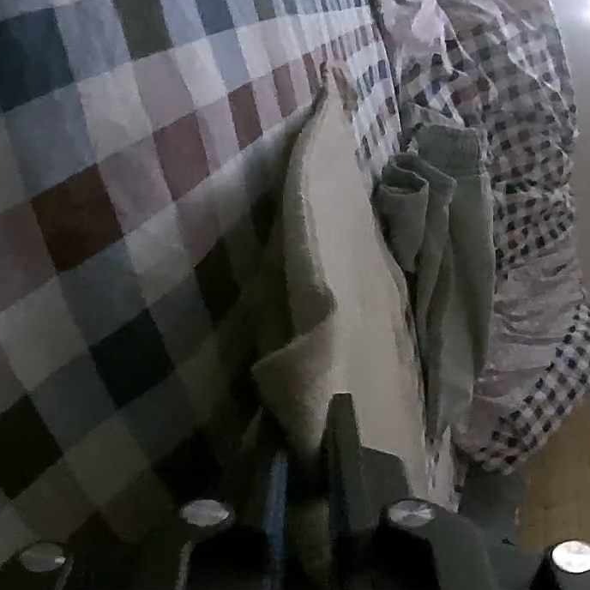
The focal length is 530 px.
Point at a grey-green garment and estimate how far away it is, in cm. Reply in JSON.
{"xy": [432, 201], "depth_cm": 52.0}
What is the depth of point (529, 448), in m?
1.026
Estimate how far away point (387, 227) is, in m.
0.523
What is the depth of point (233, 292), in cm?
20.8
